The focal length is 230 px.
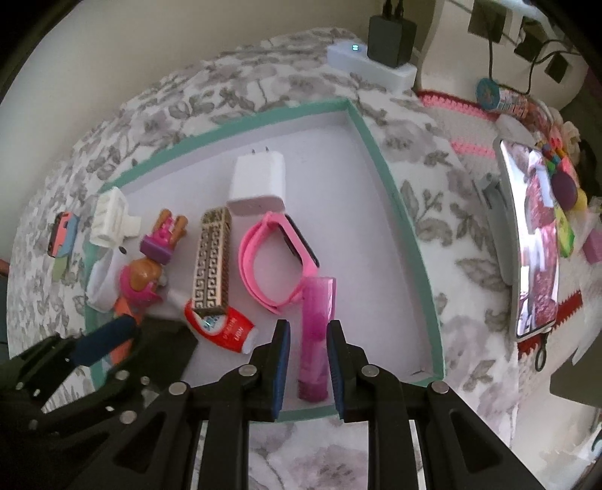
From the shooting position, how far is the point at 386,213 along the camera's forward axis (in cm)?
16.6

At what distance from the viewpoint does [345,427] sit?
0.136 metres

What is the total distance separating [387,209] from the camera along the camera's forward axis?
0.539 feet

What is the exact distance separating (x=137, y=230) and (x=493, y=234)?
0.345m

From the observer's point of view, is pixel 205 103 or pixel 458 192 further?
pixel 205 103

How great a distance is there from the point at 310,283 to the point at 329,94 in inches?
8.69

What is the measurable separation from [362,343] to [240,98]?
0.297 meters

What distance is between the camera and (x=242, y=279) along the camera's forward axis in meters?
0.152

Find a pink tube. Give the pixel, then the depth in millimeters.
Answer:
(316, 339), 130 millimeters

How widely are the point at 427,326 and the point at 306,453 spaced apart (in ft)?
0.421

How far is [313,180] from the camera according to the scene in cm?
18.1

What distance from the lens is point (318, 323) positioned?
0.433ft

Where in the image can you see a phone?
(534,241)

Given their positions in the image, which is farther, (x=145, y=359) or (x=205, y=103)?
(x=205, y=103)

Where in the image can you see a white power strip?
(372,64)

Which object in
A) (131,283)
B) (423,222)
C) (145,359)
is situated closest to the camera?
(145,359)

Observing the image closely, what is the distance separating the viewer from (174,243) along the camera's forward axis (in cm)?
15.9

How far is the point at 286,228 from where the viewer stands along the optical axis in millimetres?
151

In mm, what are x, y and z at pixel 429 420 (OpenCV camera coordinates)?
(40, 50, 55)

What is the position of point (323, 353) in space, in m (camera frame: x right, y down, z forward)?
(0.011, 0.051, 0.128)
